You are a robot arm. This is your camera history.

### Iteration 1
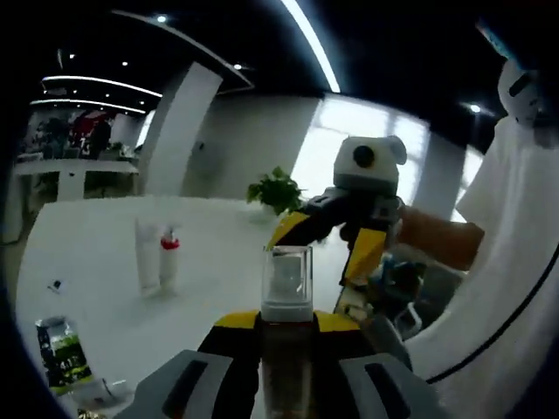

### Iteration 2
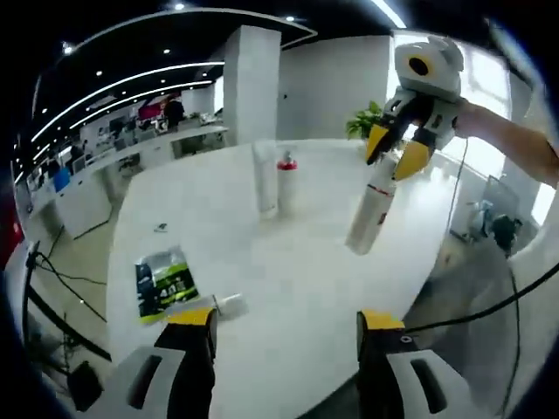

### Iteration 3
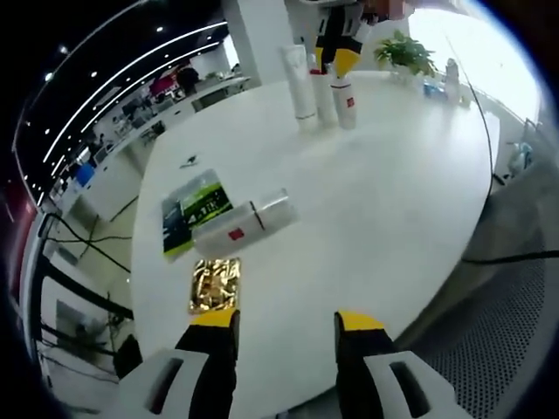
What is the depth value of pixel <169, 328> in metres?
around 0.15 m
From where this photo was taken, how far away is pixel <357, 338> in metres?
around 0.07 m
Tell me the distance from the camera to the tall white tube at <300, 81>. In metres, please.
around 0.24 m
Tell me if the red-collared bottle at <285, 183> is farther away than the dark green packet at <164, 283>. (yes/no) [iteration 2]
yes
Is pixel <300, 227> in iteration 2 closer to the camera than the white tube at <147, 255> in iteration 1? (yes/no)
no
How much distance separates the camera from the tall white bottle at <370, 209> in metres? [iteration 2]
around 0.18 m
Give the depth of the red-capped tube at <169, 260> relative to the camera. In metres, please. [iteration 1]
around 0.31 m
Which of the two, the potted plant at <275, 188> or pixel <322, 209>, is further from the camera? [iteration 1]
the potted plant at <275, 188>
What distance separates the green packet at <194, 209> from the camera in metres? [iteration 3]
around 0.25 m
